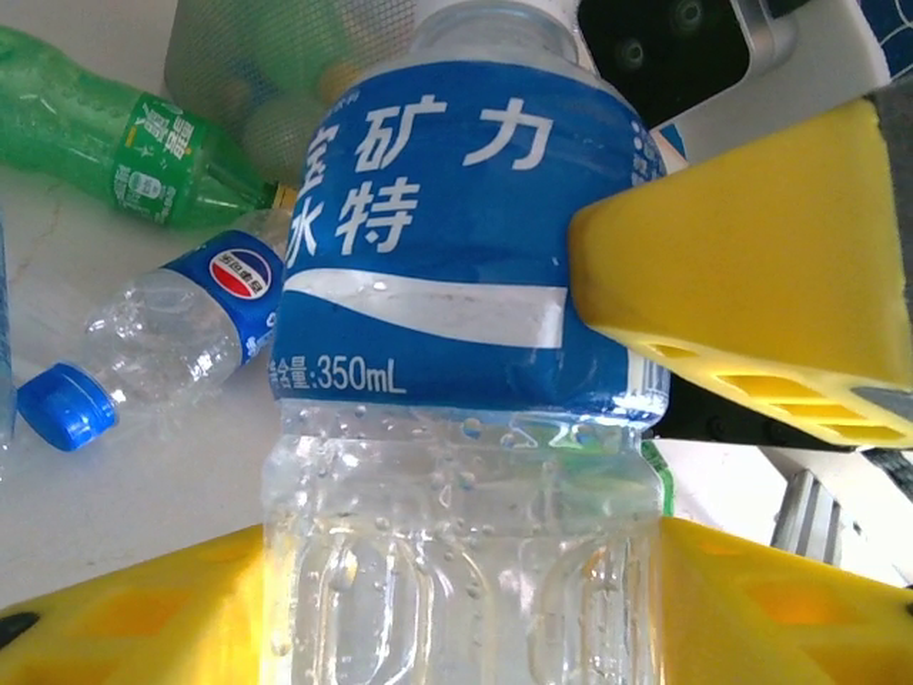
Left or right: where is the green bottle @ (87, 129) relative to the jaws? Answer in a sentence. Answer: Relative to the gripper, the green bottle @ (87, 129) is on the left.
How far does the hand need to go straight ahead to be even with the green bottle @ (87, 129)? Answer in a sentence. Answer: The approach-axis offset between the TCP and the green bottle @ (87, 129) is 0.208 m.
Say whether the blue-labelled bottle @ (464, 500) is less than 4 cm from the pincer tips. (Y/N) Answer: Y.
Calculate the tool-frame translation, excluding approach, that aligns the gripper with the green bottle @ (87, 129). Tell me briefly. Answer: You'd move 0.177 m to the left and 0.049 m up.
